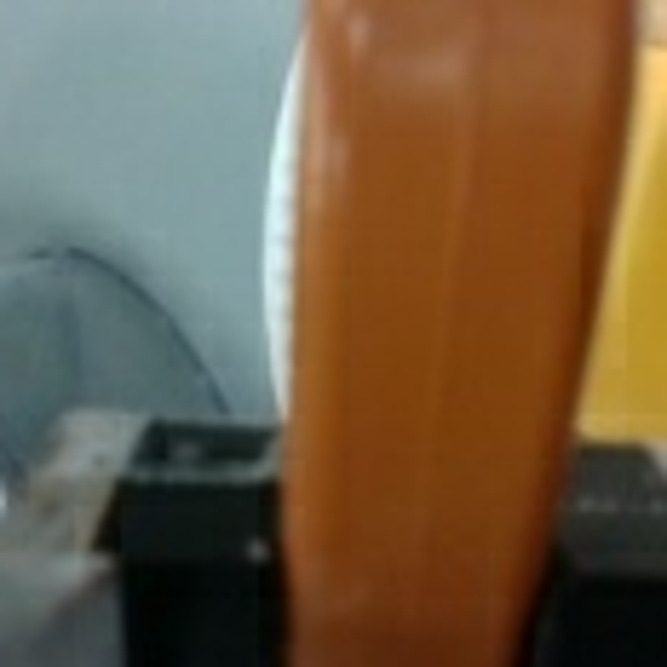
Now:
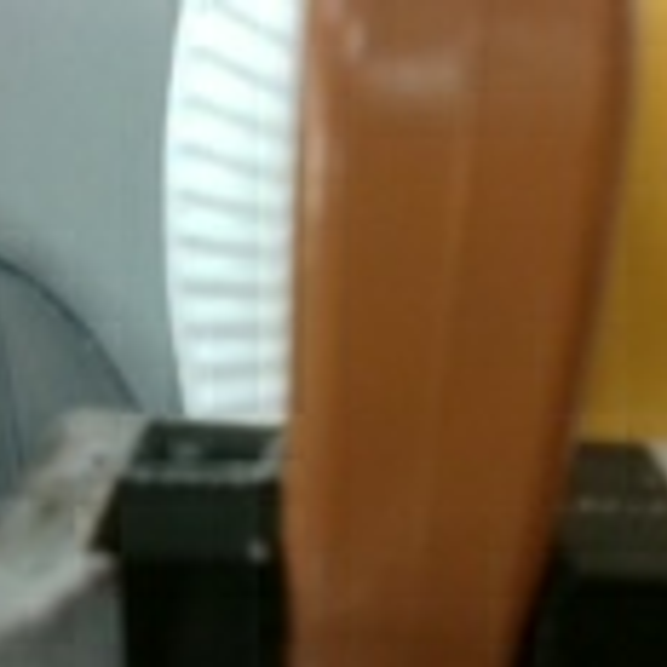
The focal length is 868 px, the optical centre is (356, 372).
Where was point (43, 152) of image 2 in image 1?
[134, 157]
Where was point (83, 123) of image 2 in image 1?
[176, 134]
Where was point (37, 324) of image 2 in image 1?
[116, 307]
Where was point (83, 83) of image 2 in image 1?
[179, 100]
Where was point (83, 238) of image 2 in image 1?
[167, 233]
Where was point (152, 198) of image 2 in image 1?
[238, 200]
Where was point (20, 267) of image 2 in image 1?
[100, 257]
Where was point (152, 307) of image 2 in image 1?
[230, 294]
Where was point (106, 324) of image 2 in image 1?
[183, 308]
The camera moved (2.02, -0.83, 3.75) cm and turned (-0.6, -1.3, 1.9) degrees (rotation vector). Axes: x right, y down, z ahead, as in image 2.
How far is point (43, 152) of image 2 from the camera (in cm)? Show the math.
Same point in image 1: (134, 157)
Lens distortion: small
Corrected for the turn = (134, 157) rotated by (0.6, 1.3, -1.9) degrees = (147, 156)
Disparity in x = 147 − 43 = 104 px
Pixels from centre = 147 − 356 = -209 px
Depth = (focal length × move right − pixels from centre × move ahead) / disparity = (868 × 2.02 − (-209) × 3.75) / 104 = (1753.36 − (-783.75)) / 104 = 2537.11 / 104 = 24.4 cm
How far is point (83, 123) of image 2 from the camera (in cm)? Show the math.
Same point in image 1: (176, 134)
Lens distortion: small
Corrected for the turn = (176, 134) rotated by (0.6, 1.3, -1.9) degrees = (188, 131)
Disparity in x = 188 − 83 = 105 px
Pixels from centre = 188 − 356 = -168 px
Depth = (focal length × move right − pixels from centre × move ahead) / disparity = (868 × 2.02 − (-168) × 3.75) / 105 = (1753.36 − (-630)) / 105 = 2383.36 / 105 = 22.7 cm
